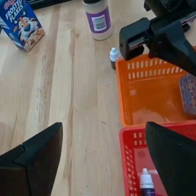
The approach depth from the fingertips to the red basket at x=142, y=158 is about 4.5 in.
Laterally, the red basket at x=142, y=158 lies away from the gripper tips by 2.8 in right.
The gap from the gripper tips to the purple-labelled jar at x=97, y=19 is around 11.7 in.
